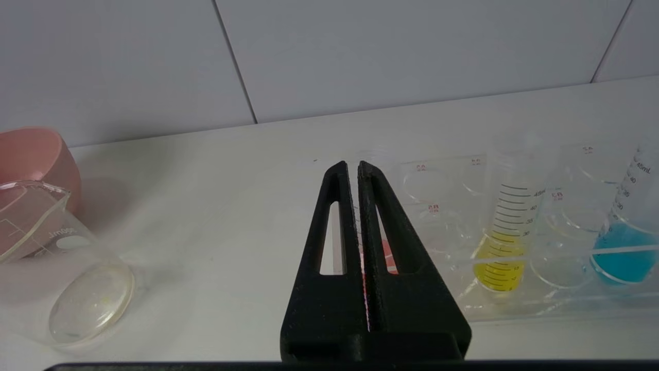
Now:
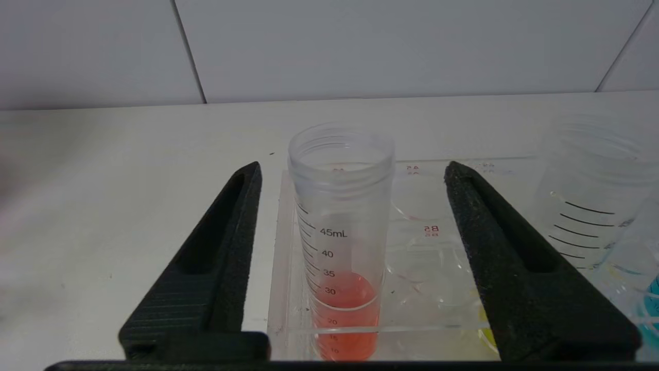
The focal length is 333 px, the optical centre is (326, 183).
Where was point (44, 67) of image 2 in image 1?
[136, 107]
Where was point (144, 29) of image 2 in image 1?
[209, 71]
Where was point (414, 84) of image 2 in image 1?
[425, 92]
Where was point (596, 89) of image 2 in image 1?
[591, 80]
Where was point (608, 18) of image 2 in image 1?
[589, 22]
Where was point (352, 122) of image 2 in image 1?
[375, 128]
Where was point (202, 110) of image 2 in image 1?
[256, 130]
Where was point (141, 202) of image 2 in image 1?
[220, 203]
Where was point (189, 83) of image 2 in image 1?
[243, 108]
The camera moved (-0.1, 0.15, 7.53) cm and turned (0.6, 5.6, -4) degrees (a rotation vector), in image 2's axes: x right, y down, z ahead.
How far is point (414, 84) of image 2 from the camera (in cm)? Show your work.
Match in image 1: (425, 92)
Lens distortion: small
Corrected for the turn = (425, 92) rotated by (-0.6, -5.6, 4) degrees = (396, 104)
Parallax in y = 104 − 84 = 20 px
Pixels from centre = 104 − 183 = -79 px
Depth = (focal length × move down − pixels from centre × move ahead) / parallax = (333 × 0.15 − (-79) × 7.53) / 20 = (49.95 − (-594.87)) / 20 = 644.82 / 20 = 32.2 cm
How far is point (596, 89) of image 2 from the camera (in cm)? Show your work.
Match in image 1: (591, 80)
Lens distortion: small
Corrected for the turn = (591, 80) rotated by (-0.6, -5.6, 4) degrees = (547, 107)
Parallax in x = 547 − 596 = -49 px
Pixels from centre = 547 − 326 = 221 px
Depth = (focal length × move right − pixels from centre × move ahead) / parallax = (333 × (-0.1) − 221 × 7.53) / (-49) = (-33.3 − 1664.13) / (-49) = -1697.43 / (-49) = 34.6 cm
